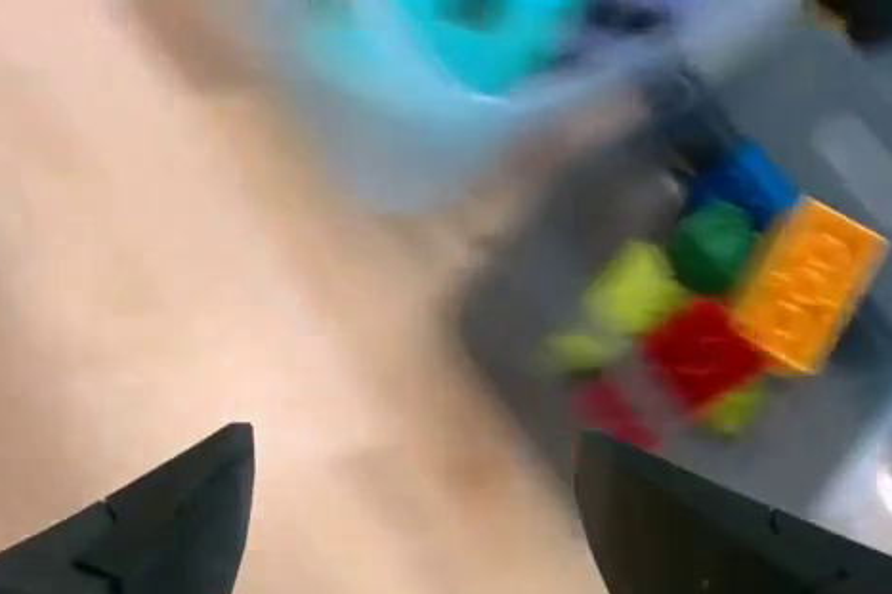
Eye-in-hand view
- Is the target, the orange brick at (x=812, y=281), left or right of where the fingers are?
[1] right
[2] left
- 1
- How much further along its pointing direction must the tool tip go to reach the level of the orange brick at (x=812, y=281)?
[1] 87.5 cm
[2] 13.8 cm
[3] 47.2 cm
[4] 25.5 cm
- 2
